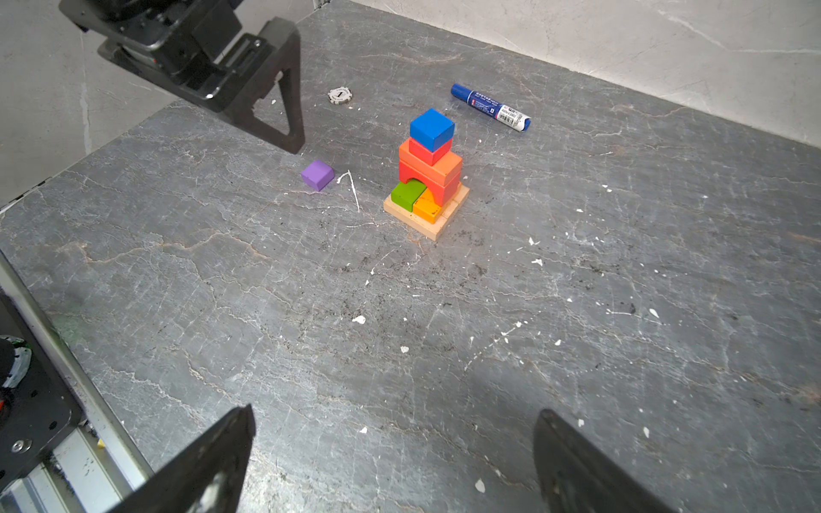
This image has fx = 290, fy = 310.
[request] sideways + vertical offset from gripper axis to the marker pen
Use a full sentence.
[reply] To line the gripper up with the marker pen, it should move 16.4 cm to the right and 7.1 cm up.
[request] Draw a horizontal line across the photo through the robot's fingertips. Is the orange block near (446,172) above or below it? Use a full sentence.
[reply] The orange block near (446,172) appears above the robot's fingertips in the photo.
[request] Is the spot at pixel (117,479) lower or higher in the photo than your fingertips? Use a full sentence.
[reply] In the photo, the spot at pixel (117,479) appears lower than the fingertips.
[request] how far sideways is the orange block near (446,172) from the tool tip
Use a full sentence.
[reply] For the fingers to line up with the orange block near (446,172), the hand should shift 5.5 cm to the right.
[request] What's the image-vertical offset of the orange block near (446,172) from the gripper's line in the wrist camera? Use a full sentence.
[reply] In the wrist view, the vertical jog that puts the tool tip in line with the orange block near (446,172) is 3.0 cm up.
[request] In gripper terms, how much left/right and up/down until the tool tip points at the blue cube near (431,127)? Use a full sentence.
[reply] Centering the claw on the blue cube near (431,127) means moving it 3.9 cm to the right and 6.7 cm up.
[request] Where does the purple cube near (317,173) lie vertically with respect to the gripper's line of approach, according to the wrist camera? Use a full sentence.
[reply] On the wrist cam picture, the purple cube near (317,173) is away from where the fingers aim, vertically, by 1.0 cm up.
